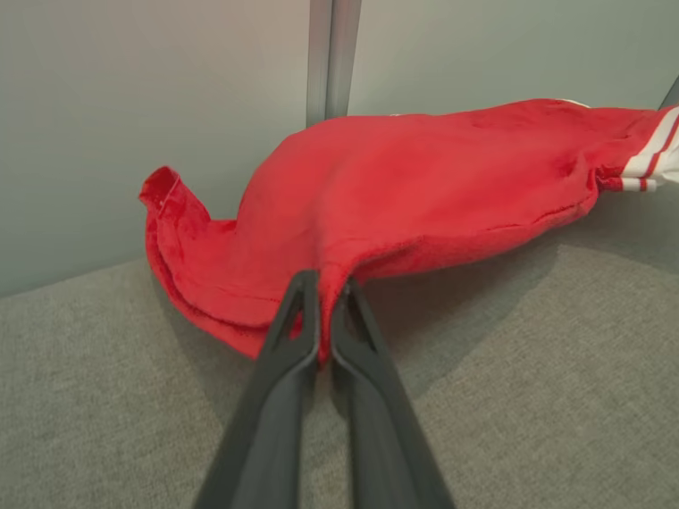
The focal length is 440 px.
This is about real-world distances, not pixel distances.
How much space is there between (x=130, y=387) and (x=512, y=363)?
18.6cm

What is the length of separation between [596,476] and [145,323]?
223 millimetres

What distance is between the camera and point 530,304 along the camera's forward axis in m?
0.256

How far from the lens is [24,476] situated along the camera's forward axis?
161 millimetres

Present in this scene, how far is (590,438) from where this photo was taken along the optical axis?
0.659ft

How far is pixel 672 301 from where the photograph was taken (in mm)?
271

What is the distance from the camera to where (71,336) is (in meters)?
0.215

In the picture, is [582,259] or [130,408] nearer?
[130,408]

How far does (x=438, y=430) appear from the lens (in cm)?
19.5

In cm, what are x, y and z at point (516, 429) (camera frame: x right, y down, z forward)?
(7.9, 7.9, 20.0)

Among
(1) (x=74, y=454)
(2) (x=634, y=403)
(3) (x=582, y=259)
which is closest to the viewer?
(1) (x=74, y=454)

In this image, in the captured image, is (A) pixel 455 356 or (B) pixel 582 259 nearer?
(A) pixel 455 356

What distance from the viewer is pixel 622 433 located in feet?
0.671

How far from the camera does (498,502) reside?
17.6cm

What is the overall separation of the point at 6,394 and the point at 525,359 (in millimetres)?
250

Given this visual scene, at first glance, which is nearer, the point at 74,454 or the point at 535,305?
the point at 74,454

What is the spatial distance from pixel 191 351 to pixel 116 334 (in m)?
0.042

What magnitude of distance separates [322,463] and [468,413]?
7.4 centimetres

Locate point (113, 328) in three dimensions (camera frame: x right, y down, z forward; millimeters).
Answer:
(-118, 39, 221)

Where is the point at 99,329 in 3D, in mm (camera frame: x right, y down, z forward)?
(-126, 39, 220)

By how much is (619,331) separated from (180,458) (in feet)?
0.774

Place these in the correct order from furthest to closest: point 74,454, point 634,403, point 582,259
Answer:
1. point 582,259
2. point 634,403
3. point 74,454

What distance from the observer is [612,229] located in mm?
316
